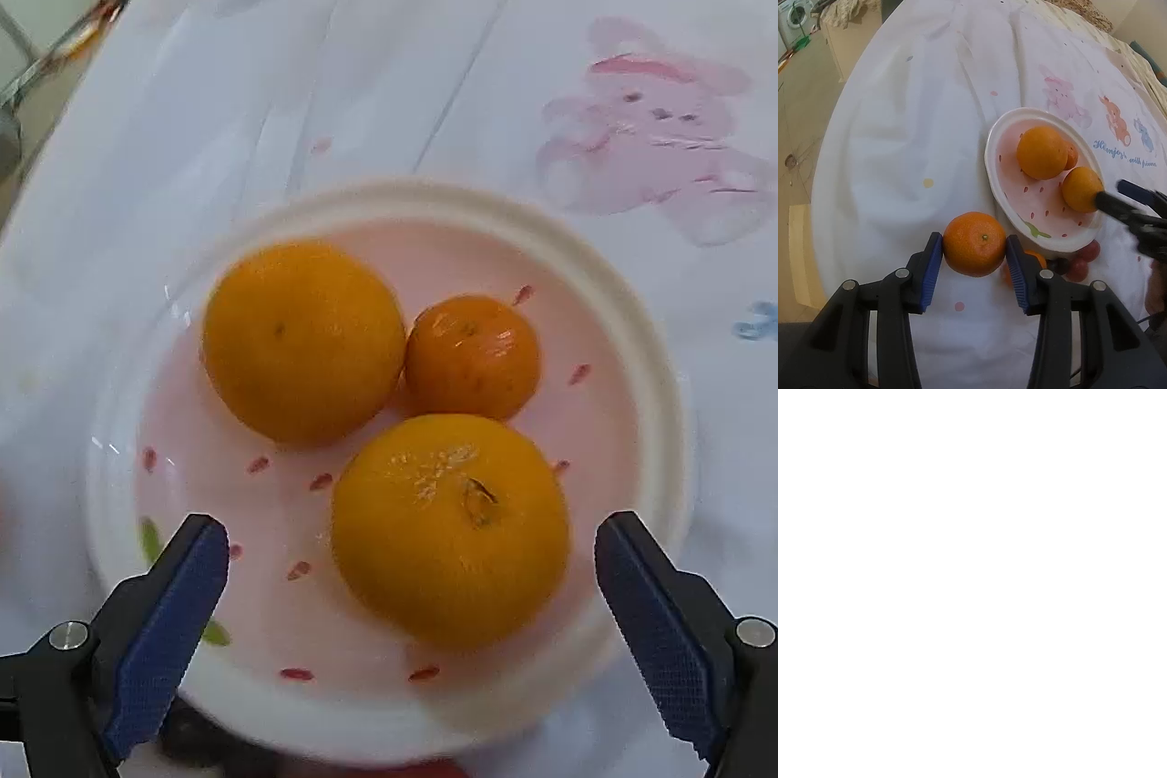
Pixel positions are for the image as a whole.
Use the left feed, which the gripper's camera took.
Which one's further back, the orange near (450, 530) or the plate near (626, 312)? the plate
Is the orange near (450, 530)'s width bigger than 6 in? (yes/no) no
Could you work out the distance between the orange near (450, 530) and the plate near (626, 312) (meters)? 0.096 m
